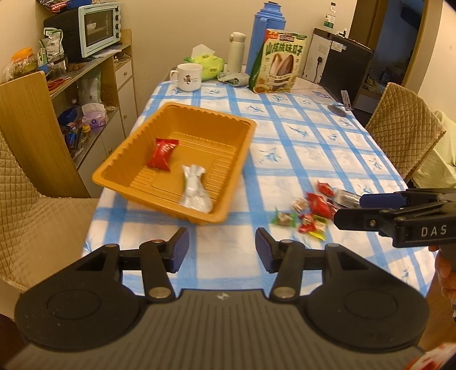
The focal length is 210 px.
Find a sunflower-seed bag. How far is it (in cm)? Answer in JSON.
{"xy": [278, 65], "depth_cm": 64.6}
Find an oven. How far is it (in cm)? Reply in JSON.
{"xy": [100, 28], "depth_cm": 83.0}
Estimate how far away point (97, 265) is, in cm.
7.6
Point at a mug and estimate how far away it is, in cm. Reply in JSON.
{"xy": [187, 77], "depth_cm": 61.7}
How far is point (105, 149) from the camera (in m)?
1.054
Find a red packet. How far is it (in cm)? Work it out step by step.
Location: (162, 154)
Edges: (157, 169), (167, 138)
Span in the image = √((167 - 157)² + (169 - 138)²) = 33 px
True span ≈ 6.3 cm
Depth = focal length · true span / span in the image = 210 · 6.3 / 33 = 40.1 cm
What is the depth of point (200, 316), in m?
0.050
